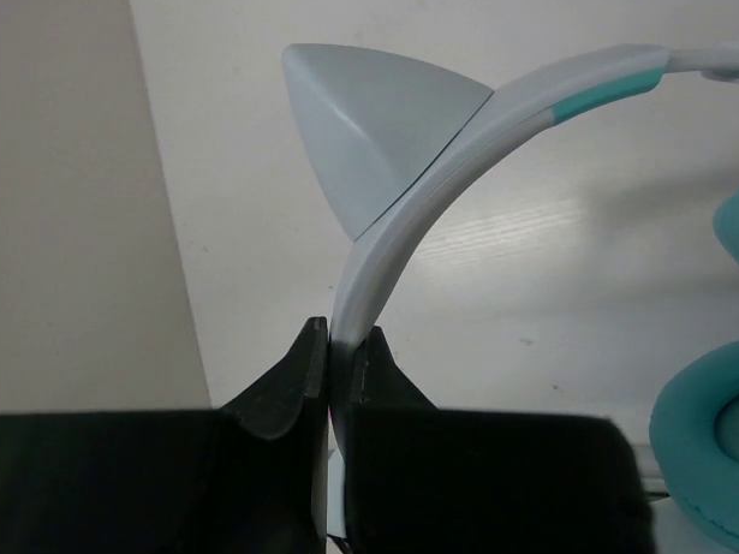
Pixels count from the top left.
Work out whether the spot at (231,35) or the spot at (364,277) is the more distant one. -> The spot at (231,35)
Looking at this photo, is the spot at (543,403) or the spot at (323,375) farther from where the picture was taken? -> The spot at (543,403)
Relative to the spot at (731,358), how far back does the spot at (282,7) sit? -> About 0.293m
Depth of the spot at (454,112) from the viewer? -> About 0.099m
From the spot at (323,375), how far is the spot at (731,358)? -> About 0.161m
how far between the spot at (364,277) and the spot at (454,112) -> About 0.040m
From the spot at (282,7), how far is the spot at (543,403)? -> About 0.438m
